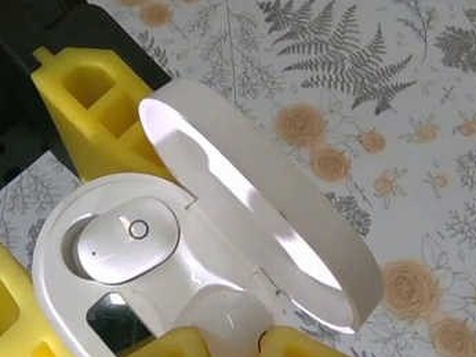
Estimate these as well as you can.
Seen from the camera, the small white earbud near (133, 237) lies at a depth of 11 cm.
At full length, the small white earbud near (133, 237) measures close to 2 cm.
